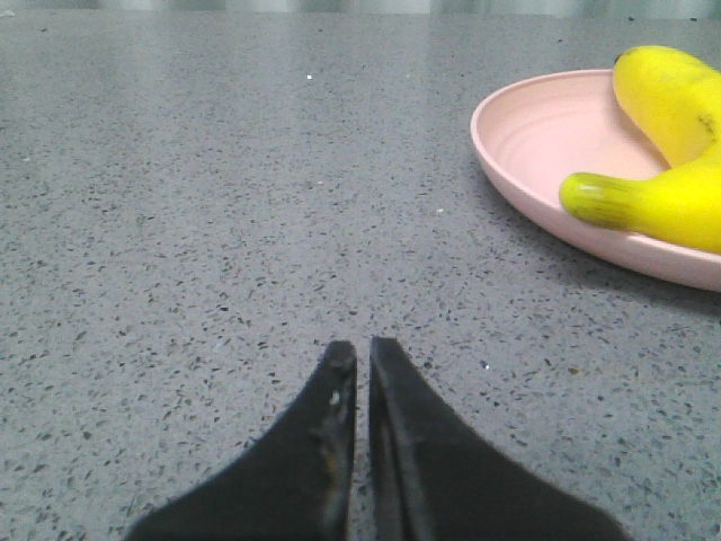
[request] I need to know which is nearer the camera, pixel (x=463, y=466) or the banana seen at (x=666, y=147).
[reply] pixel (x=463, y=466)
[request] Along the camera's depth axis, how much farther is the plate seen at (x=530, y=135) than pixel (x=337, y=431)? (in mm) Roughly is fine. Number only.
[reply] 229
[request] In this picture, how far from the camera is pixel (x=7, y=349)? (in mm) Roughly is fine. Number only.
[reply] 180
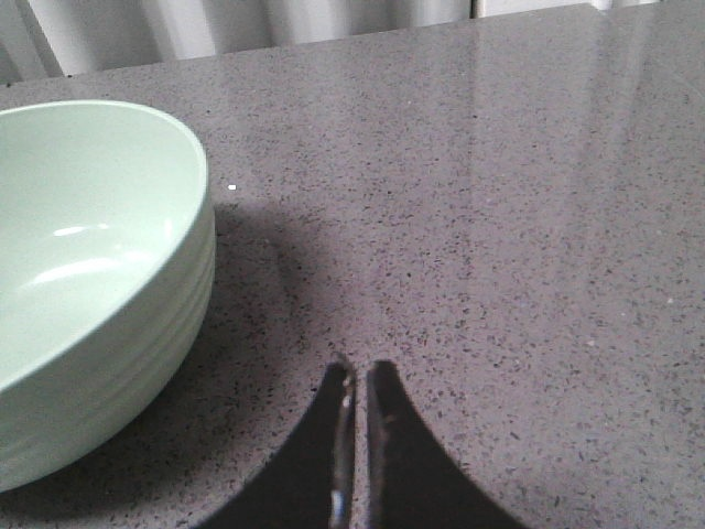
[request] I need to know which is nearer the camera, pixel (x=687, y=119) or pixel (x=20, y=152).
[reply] pixel (x=20, y=152)
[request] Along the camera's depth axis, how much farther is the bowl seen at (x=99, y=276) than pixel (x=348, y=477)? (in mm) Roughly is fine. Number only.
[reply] 212
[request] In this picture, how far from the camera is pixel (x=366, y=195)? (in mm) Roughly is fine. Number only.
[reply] 354
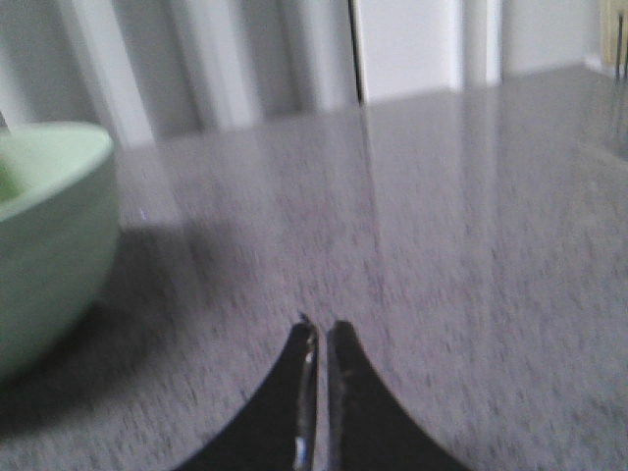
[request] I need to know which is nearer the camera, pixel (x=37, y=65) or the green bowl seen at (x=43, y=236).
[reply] green bowl seen at (x=43, y=236)
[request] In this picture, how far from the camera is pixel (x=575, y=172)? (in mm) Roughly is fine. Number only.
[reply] 349
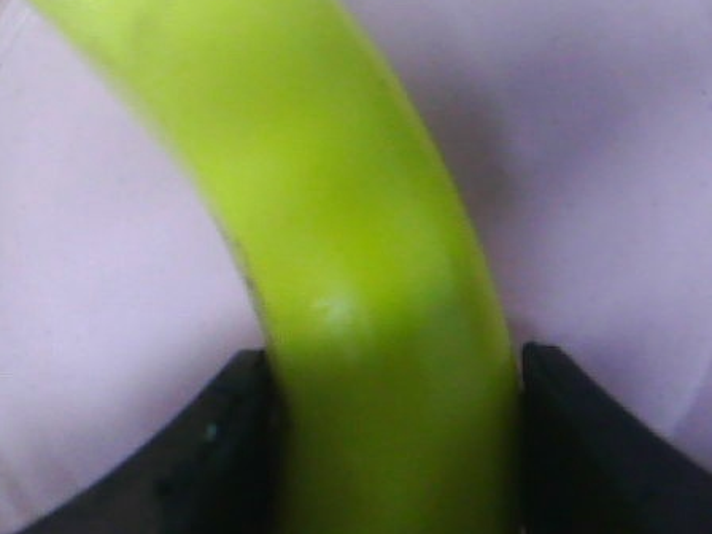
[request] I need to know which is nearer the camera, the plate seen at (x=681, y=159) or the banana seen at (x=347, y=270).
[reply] banana
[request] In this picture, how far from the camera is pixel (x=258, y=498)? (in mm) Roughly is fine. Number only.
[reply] 101
